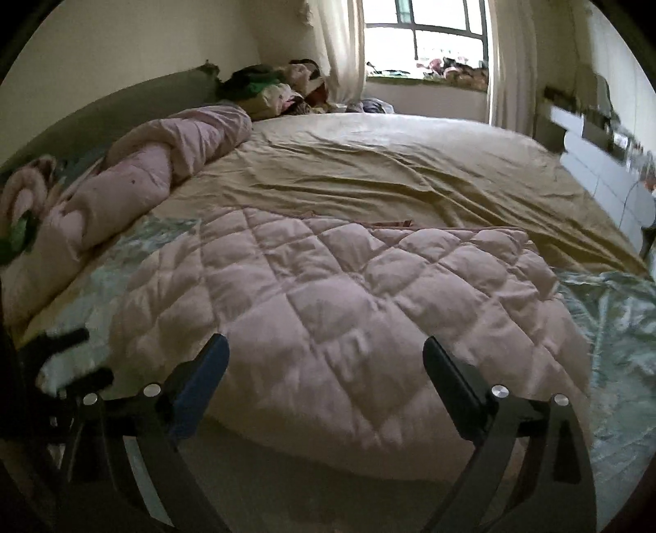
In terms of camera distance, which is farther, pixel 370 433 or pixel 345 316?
pixel 345 316

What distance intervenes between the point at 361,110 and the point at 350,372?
2.228 metres

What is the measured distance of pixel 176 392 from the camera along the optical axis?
0.066m

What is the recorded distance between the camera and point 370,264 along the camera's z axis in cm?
26.2

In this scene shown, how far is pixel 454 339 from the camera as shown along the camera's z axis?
6.64 inches

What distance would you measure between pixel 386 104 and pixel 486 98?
1.035 meters

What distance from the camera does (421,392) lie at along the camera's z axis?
14.8cm

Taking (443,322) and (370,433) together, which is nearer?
(370,433)

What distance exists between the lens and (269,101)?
4.746 ft

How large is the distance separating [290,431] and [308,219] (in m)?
0.264

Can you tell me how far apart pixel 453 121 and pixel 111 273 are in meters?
1.571

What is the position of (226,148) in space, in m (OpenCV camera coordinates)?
(-0.432, -0.524, 0.948)

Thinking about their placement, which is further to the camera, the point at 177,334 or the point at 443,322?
the point at 177,334

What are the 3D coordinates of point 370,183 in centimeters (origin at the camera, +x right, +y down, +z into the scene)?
(10.2, -19.8, 55.2)

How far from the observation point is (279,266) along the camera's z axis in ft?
0.871

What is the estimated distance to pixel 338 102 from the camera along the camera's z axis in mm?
1938

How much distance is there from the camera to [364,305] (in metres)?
0.210
